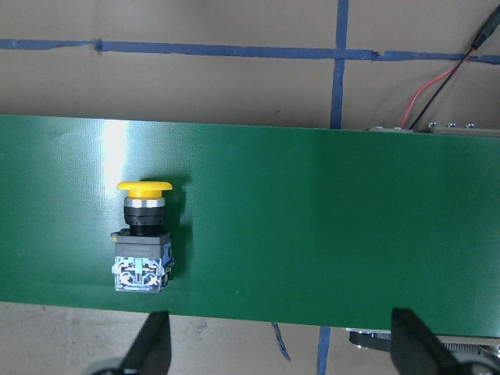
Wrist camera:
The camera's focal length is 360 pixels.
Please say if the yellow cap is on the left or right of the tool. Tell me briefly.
Left, judging by the image.

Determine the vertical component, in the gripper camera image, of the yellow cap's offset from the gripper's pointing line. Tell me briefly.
A correction of 0.044 m up.

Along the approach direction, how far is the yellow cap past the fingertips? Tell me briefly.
Around 0.112 m forward.

